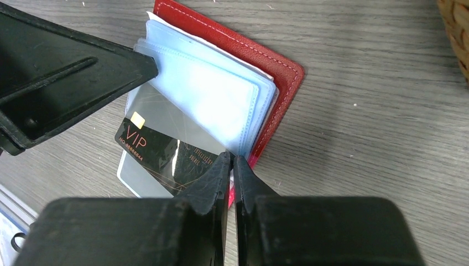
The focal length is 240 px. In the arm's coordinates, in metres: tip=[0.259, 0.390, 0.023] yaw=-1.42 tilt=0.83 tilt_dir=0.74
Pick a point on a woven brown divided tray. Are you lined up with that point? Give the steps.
Woven brown divided tray: pixel (456, 20)
Spot straight below the gripper: (237, 157)
Error right in the picture ≈ 0.093 m
Error up in the picture ≈ 0.068 m
Picture right, in the arm's axes = (cos(yaw), sin(yaw)) = (cos(-1.42), sin(-1.42)) = (0.150, -0.989)
Picture up, in the arm's axes = (-sin(yaw), cos(yaw)) = (0.989, 0.150)
Move = error right * picture right + error up * picture up = 0.093 * (0.150, -0.989) + 0.068 * (0.989, 0.150) = (0.081, -0.082) m
Goal = tip + move = (0.259, 0.390) + (0.081, -0.082) = (0.340, 0.308) m
Distance to move = sqrt(0.081^2 + (-0.082)^2) = 0.115 m
Lined up (within 0.02 m)? 0.115 >= 0.02, so no
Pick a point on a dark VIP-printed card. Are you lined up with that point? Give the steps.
Dark VIP-printed card: pixel (175, 160)
Spot straight below the gripper: (237, 157)
Error right in the picture ≈ -0.041 m
Error up in the picture ≈ -0.006 m
Picture right, in the arm's axes = (cos(yaw), sin(yaw)) = (cos(-1.42), sin(-1.42)) = (0.150, -0.989)
Picture up, in the arm's axes = (-sin(yaw), cos(yaw)) = (0.989, 0.150)
Move = error right * picture right + error up * picture up = -0.041 * (0.150, -0.989) + (-0.006) * (0.989, 0.150) = (-0.012, 0.040) m
Goal = tip + move = (0.259, 0.390) + (-0.012, 0.040) = (0.247, 0.430) m
Distance to move = sqrt((-0.012)^2 + 0.040^2) = 0.042 m
Lined up (within 0.02 m)? 0.042 >= 0.02, so no
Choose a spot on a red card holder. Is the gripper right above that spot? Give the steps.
Red card holder: pixel (180, 16)
Spot straight below the gripper: (237, 157)
Error right in the picture ≈ -0.037 m
Error up in the picture ≈ 0.088 m
Picture right, in the arm's axes = (cos(yaw), sin(yaw)) = (cos(-1.42), sin(-1.42)) = (0.150, -0.989)
Picture up, in the arm's axes = (-sin(yaw), cos(yaw)) = (0.989, 0.150)
Move = error right * picture right + error up * picture up = -0.037 * (0.150, -0.989) + 0.088 * (0.989, 0.150) = (0.081, 0.050) m
Goal = tip + move = (0.259, 0.390) + (0.081, 0.050) = (0.340, 0.440) m
Distance to move = sqrt(0.081^2 + 0.050^2) = 0.095 m
Lined up (within 0.02 m)? 0.095 >= 0.02, so no
